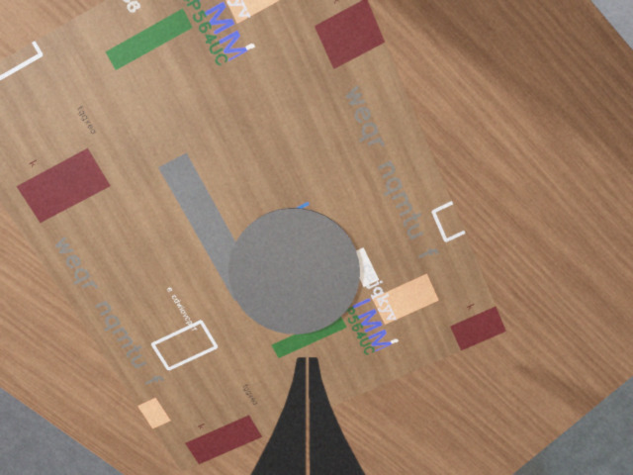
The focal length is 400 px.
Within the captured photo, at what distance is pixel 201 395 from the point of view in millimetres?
336

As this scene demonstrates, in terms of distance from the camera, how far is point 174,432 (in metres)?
0.344

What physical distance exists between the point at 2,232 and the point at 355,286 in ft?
0.892

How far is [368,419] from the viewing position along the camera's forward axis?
0.342 metres

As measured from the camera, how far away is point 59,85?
0.924 feet

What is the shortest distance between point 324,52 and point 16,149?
9.16 inches

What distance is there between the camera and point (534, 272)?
0.313m

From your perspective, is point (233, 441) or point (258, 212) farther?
point (233, 441)

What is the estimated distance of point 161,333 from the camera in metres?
0.324

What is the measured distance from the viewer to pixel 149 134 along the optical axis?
11.38 inches

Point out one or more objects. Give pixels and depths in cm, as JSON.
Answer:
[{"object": "coaster", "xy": [294, 271], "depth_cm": 30.8}]

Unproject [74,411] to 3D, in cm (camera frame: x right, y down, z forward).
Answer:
(-20.4, 14.7, 34.0)

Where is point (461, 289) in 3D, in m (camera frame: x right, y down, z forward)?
(0.114, 0.041, 0.316)

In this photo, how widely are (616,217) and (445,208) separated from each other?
130 mm

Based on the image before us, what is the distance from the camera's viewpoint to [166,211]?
11.87 inches

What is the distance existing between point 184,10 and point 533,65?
242 mm

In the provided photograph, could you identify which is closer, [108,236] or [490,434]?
[108,236]

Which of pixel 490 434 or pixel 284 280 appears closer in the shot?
pixel 284 280
